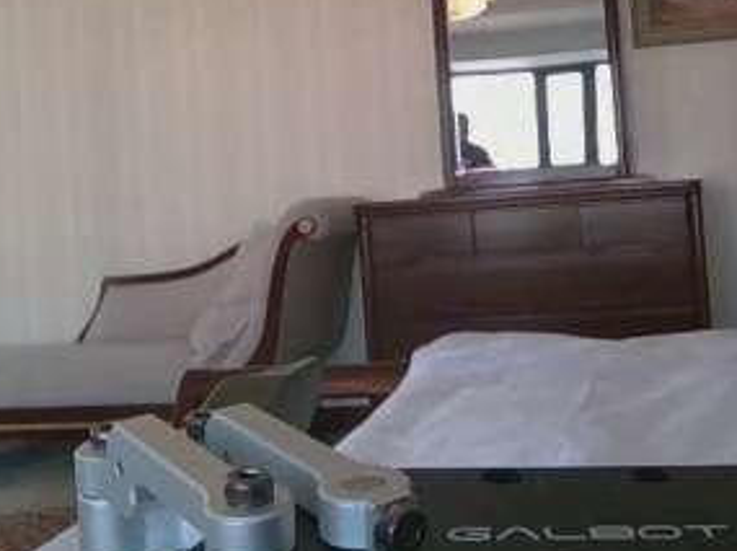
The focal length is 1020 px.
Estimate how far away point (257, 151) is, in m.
3.983
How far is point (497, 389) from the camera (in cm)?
139.2
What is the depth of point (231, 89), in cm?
400.2
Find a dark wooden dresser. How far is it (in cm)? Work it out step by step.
Position in the image: (596, 259)
Endpoints: (364, 281), (701, 247)
Span in pixels = √((701 − 364)² + (281 − 247)²) = 339 px
Physical span ≈ 112.2 cm
Depth = focal length × physical span ÷ span in pixels = 1020 × 112.2 ÷ 339 = 337.6 cm
